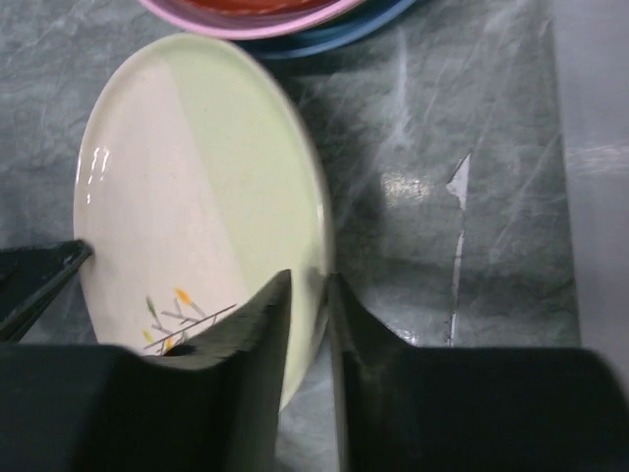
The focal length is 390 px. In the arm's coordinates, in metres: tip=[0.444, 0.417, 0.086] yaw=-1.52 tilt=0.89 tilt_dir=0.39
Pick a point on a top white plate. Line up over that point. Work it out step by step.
Top white plate: at (201, 201)
Spot straight below the gripper: (359, 261)
Error right in the picture ≈ -0.086 m
Error up in the picture ≈ 0.033 m
Picture right, in the arm's axes = (cos(yaw), sin(yaw)) = (cos(-1.52), sin(-1.52)) = (0.051, -0.999)
Picture up, in the arm's axes = (-sin(yaw), cos(yaw)) = (0.999, 0.051)
Move = error right * picture right + error up * picture up = -0.086 * (0.051, -0.999) + 0.033 * (0.999, 0.051) = (0.029, 0.088) m
Goal = tip + move = (0.444, 0.417) + (0.029, 0.088) = (0.473, 0.505) m
Distance to move = sqrt(0.029^2 + 0.088^2) = 0.093 m
Lined up already (within 0.02 m)? 0.093 >= 0.02, so no
